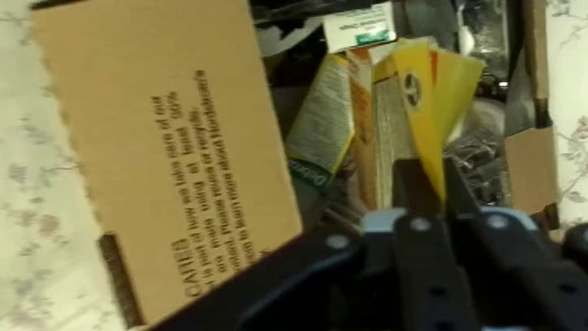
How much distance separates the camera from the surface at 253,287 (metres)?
roughly 0.106 m
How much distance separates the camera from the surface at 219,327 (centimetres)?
roughly 9.7 cm
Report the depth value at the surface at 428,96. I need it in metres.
roughly 0.154 m
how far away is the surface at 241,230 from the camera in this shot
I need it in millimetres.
roughly 313 mm
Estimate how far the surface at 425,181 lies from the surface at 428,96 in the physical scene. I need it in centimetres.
roughly 2.3 cm
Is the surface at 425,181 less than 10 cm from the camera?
no
